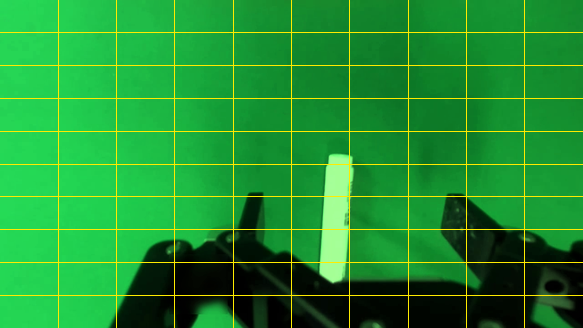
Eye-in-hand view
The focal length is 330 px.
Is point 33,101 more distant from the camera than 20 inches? No
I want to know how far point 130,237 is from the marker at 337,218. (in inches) 5
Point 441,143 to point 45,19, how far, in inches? 9
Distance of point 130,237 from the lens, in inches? 8
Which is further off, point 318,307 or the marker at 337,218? marker at 337,218
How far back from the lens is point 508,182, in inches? 7
